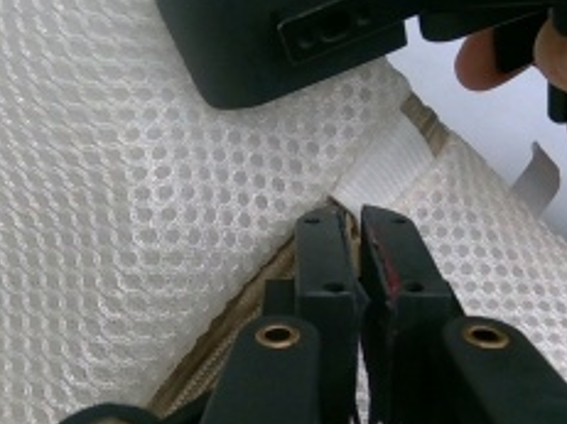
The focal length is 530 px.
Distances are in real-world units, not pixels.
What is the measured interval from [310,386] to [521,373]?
24 millimetres

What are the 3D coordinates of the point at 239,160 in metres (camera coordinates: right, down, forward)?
(-0.010, -0.012, 0.120)

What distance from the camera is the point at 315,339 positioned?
0.226 feet

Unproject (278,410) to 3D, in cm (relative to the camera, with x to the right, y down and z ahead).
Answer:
(-0.1, 2.1, 5.7)

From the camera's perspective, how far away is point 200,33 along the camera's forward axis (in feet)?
0.320

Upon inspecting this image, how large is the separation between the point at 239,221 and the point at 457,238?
0.053m

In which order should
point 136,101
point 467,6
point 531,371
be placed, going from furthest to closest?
point 136,101, point 467,6, point 531,371

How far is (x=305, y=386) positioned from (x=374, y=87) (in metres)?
0.079

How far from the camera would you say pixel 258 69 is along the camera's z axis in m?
0.099

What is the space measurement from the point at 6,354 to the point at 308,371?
8.7 cm

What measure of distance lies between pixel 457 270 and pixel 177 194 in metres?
0.068

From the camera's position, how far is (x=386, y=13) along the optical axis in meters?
0.093

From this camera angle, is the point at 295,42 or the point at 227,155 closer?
the point at 295,42

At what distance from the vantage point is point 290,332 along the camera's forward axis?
0.071m

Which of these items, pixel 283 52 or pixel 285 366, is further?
pixel 283 52

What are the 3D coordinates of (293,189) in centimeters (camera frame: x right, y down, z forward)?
(0.2, -0.5, 12.3)

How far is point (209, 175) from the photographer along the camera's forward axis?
12.0 cm

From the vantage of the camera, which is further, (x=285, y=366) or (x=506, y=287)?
(x=506, y=287)

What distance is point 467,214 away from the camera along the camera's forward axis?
0.129m

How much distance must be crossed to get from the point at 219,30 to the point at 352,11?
0.024 metres

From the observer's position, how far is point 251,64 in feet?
0.323

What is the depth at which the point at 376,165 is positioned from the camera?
125 millimetres

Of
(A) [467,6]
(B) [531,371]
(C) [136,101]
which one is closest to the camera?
(B) [531,371]
